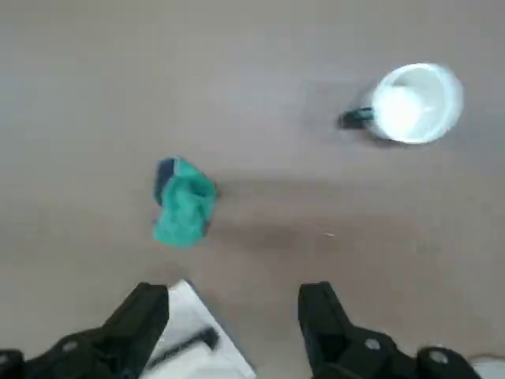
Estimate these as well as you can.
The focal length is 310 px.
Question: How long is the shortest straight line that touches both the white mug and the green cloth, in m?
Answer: 0.22 meters

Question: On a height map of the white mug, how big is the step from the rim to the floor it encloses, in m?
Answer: 0.07 meters

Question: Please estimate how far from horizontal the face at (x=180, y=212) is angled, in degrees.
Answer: 16°

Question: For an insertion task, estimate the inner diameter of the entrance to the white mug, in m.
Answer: 0.09 meters

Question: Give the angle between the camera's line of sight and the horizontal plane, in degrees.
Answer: 79°

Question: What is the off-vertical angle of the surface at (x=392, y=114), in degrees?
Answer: 89°

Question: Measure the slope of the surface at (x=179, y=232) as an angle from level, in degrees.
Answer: 10°

